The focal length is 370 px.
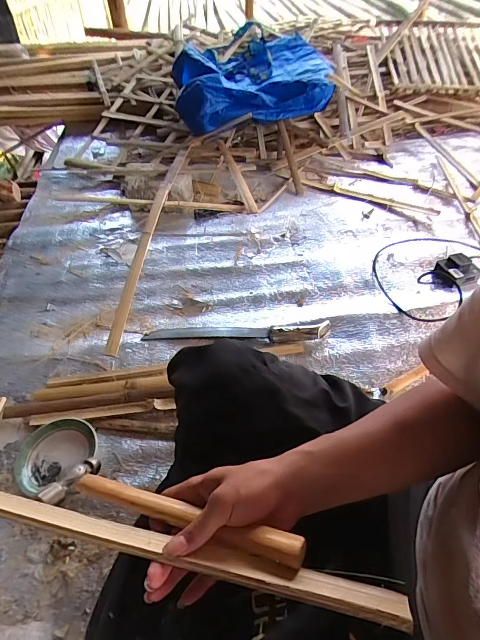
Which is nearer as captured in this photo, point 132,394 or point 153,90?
point 132,394

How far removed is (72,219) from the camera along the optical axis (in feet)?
3.71

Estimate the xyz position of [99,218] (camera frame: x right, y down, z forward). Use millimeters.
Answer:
(-424, -305, 1132)

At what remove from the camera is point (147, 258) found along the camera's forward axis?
99.5 cm

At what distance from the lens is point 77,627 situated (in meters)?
0.50

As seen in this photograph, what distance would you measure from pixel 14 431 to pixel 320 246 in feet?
2.66

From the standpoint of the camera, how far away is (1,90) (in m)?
1.58

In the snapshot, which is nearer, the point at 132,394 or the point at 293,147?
the point at 132,394

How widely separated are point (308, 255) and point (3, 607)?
889mm

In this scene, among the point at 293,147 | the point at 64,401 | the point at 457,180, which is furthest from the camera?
the point at 293,147

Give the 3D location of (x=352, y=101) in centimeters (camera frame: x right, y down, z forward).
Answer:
(41.4, -80.3, 137.7)

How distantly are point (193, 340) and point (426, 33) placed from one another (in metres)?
1.66

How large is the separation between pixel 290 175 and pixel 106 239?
622 mm

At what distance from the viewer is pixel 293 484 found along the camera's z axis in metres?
0.34

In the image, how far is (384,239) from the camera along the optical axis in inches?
39.68

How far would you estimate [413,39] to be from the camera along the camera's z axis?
1.52 m

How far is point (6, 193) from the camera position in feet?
3.98

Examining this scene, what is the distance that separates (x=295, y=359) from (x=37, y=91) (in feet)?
5.23

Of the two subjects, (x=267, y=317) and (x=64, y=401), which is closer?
(x=64, y=401)

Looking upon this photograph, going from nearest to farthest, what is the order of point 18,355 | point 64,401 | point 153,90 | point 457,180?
point 64,401 < point 18,355 < point 457,180 < point 153,90

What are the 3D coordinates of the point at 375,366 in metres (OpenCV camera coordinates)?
(0.271, 0.093, 0.748)

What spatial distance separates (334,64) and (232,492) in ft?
5.08

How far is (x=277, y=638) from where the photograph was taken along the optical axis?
37.3cm
